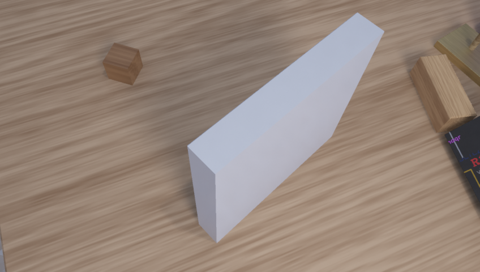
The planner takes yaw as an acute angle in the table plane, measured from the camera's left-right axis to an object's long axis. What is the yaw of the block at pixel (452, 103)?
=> 81 degrees
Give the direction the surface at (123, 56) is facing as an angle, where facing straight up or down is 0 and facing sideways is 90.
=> 0 degrees
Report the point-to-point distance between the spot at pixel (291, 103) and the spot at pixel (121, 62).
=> 9.2 inches
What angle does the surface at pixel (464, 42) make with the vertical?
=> 90 degrees
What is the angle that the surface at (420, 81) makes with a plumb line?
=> 0 degrees
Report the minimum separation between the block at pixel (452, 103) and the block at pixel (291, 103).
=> 4.4 inches
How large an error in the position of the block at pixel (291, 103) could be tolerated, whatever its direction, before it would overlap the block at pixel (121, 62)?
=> 6.4 inches
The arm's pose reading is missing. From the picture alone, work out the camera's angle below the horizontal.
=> 61 degrees
